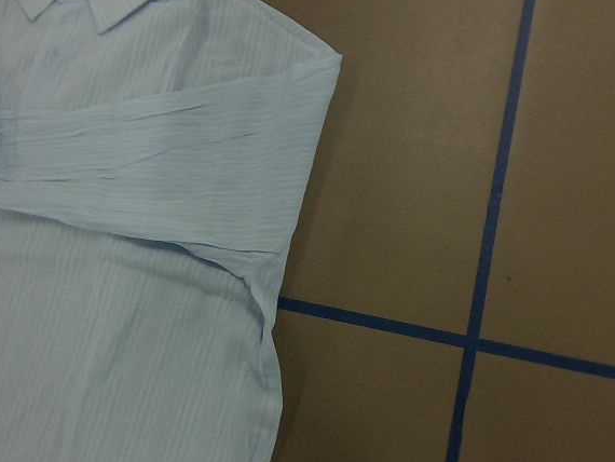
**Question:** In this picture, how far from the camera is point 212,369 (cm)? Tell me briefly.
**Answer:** Point 212,369 has a depth from the camera of 39.6 cm.

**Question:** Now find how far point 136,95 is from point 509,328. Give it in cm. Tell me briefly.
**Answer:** The estimated distance from point 136,95 to point 509,328 is 37.1 cm.

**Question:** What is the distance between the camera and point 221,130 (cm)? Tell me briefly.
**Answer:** In camera coordinates, point 221,130 has a depth of 43.0 cm.

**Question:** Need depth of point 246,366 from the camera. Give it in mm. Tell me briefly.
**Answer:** Point 246,366 appears at a camera distance of 395 mm.

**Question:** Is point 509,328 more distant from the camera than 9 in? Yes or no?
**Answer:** yes

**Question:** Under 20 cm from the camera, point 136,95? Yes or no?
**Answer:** no

